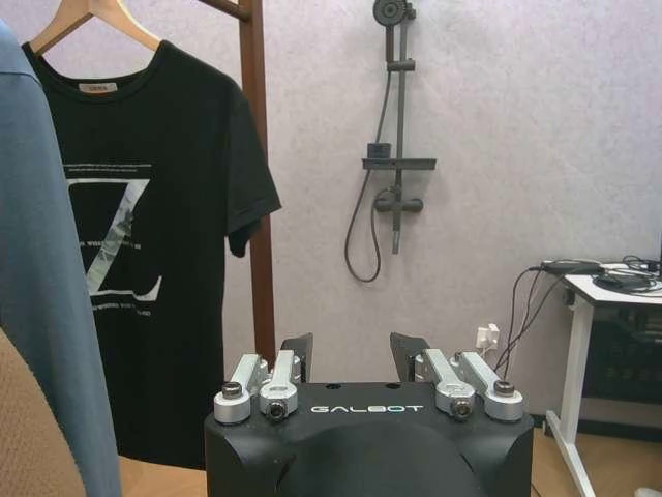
how much farther the surface at (x=449, y=345) is than the T-shirt at (x=156, y=260): 1.15 m.
how much farther the surface at (x=110, y=274) is than the teal-blue shirt at (x=47, y=300): 0.29 m.
how much farther the surface at (x=279, y=121) is than the surface at (x=569, y=454): 0.27 m.
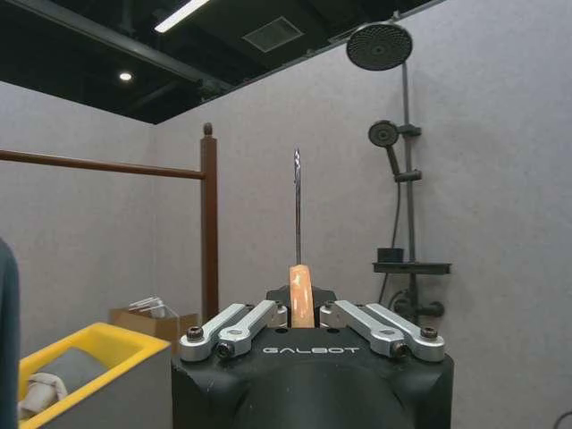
how much farther the surface at (x=87, y=310) is than the surface at (x=501, y=142): 1.03 m.
how much farther the surface at (x=198, y=39) is than the surface at (x=255, y=284): 2.66 m.
